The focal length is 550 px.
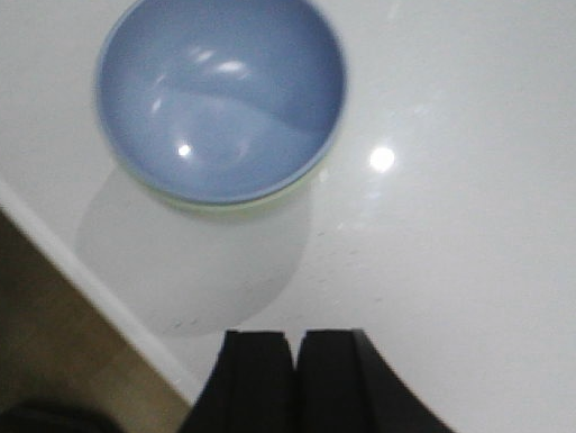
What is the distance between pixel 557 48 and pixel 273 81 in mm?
222

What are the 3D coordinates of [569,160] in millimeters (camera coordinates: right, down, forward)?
(187, -37, 372)

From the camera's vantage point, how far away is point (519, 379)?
1.011ft

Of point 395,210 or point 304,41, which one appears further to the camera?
point 395,210

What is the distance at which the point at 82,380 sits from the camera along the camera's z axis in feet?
3.33

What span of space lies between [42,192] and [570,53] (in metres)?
0.38

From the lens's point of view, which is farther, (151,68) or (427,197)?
(427,197)

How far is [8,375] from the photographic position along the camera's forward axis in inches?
40.01

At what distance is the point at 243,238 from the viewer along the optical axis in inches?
13.34

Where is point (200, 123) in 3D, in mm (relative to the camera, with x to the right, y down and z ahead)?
(-55, -58, 346)

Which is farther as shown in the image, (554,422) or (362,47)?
(362,47)

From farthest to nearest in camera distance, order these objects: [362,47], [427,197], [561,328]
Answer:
[362,47], [427,197], [561,328]

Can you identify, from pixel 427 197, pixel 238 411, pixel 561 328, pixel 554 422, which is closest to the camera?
pixel 238 411

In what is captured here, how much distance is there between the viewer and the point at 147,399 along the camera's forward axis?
1.00 m

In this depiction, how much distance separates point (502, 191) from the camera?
0.36 meters

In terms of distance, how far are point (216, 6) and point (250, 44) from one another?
0.03 m

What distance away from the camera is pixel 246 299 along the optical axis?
323 millimetres

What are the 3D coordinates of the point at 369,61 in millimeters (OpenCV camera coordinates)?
(59, -112, 404)

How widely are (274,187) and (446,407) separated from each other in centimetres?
15.1

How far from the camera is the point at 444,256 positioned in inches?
13.31

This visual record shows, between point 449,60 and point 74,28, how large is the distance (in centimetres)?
27.4

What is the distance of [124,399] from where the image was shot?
1003 mm

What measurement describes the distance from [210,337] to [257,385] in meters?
0.23
